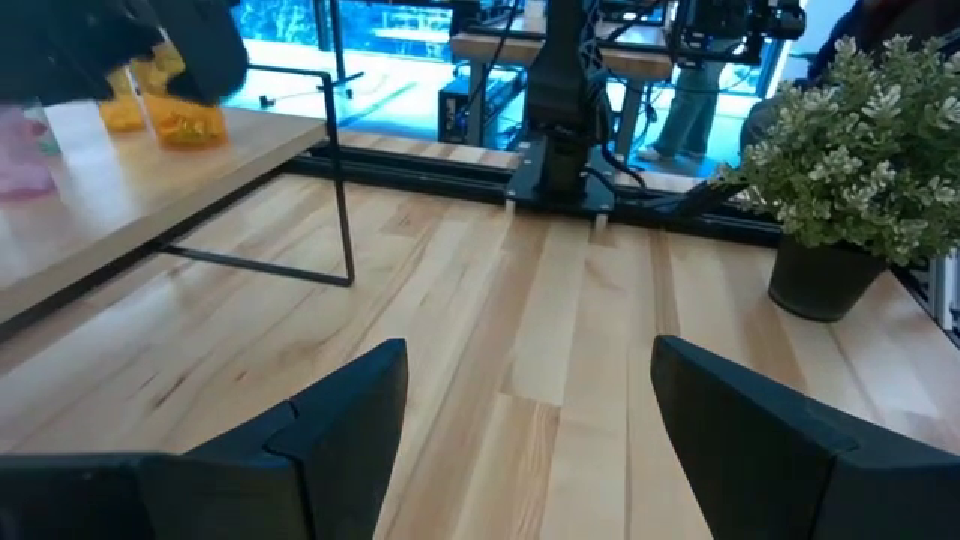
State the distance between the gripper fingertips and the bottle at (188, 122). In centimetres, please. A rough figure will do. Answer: I estimate 28 centimetres.
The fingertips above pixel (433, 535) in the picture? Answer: Yes.
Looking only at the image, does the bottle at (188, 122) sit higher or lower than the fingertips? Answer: The bottle at (188, 122) is higher in the image.
